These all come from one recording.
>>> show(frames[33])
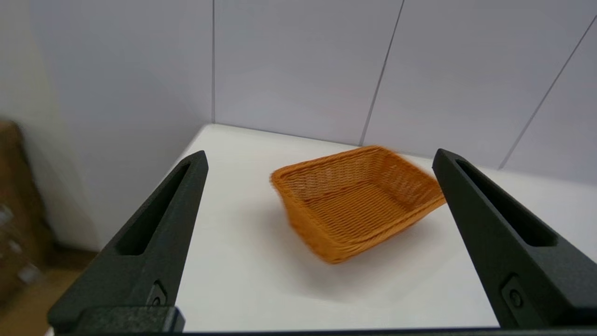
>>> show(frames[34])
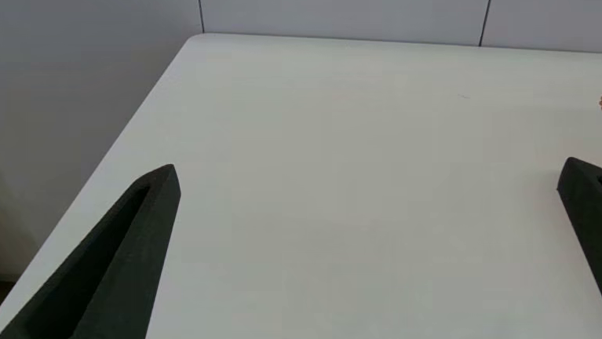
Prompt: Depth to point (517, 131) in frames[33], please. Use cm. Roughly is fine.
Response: 74 cm

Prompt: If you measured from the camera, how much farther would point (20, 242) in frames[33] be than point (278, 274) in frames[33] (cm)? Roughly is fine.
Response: 35 cm

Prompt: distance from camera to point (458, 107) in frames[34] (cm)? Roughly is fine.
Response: 54 cm

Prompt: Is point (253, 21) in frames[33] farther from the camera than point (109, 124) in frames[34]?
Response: no

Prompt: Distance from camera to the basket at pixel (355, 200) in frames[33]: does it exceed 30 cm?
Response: yes

